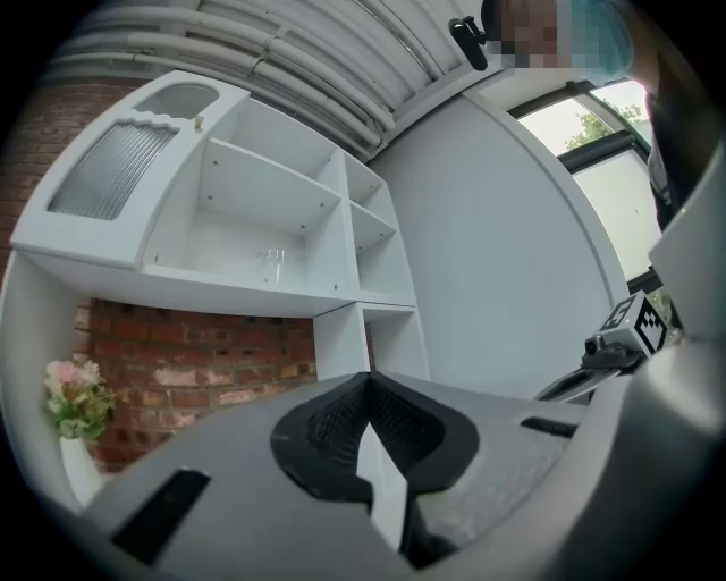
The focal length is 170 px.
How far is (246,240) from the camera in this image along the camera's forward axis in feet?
1.571

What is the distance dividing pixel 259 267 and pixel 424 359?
0.623 m

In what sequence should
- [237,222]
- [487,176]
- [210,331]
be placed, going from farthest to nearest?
1. [487,176]
2. [237,222]
3. [210,331]

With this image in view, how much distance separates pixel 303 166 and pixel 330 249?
0.465m

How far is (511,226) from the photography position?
67.0 centimetres

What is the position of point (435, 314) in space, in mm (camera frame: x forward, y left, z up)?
(903, -389, -142)

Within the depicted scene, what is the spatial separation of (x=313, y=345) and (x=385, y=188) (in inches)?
31.13

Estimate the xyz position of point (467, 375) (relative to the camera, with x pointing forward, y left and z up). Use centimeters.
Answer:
(73.3, -51.9, -43.3)

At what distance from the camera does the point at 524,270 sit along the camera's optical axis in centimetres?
62.1

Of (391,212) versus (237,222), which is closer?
(237,222)

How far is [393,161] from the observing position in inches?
49.12

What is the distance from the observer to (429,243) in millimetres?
976

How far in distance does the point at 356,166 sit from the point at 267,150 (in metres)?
0.385

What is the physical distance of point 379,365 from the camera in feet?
2.177

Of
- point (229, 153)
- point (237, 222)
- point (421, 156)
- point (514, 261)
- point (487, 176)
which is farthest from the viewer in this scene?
point (421, 156)

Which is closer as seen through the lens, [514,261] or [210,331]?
[210,331]

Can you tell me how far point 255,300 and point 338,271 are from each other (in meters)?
0.215

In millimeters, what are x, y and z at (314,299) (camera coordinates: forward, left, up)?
(348, 104, -20)

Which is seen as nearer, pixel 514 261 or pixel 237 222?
pixel 237 222

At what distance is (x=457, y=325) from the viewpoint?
81.3 cm

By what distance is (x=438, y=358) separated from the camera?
853mm

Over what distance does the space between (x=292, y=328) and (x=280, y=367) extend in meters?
0.138

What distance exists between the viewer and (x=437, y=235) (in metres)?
0.946
